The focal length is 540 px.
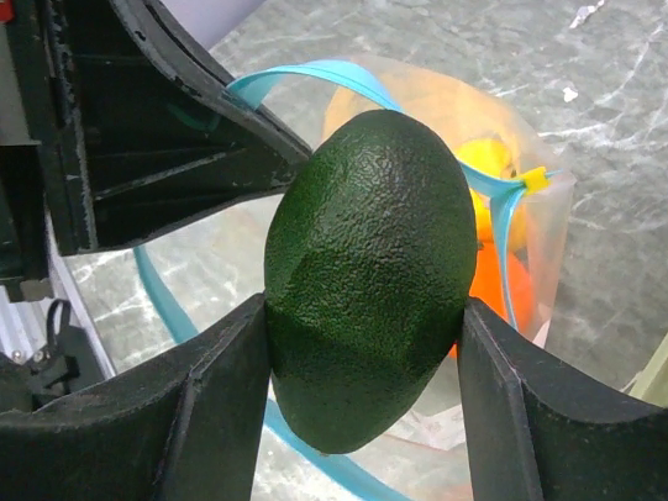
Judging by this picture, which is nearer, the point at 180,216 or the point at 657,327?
the point at 180,216

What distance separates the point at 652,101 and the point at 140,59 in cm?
37.4

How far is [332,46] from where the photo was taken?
514 millimetres

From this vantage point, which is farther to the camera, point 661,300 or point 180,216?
point 661,300

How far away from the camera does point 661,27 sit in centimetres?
38.9

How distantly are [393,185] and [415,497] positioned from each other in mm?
290

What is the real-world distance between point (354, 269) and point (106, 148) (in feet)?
0.272

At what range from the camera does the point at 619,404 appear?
70mm

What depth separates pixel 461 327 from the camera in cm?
13.9

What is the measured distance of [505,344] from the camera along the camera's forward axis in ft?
0.331

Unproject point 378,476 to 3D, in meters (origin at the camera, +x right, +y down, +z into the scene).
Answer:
(0.031, 0.154, 0.364)

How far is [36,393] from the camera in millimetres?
474

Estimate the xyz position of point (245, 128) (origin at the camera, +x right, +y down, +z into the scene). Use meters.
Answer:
(-0.027, -0.038, 0.170)

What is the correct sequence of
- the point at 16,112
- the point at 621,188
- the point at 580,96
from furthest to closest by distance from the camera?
1. the point at 580,96
2. the point at 621,188
3. the point at 16,112

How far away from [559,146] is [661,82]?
0.089m

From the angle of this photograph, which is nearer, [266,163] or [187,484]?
[187,484]

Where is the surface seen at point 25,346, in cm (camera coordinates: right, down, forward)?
(-28.8, 9.0, 53.5)

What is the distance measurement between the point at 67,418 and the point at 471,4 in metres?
0.494

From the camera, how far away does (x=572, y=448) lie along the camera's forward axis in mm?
56

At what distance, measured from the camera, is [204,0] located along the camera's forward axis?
563 mm

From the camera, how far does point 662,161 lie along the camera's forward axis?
14.02 inches

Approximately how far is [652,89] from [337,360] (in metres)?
0.371

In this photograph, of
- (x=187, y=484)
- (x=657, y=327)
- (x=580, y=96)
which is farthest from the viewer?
(x=580, y=96)
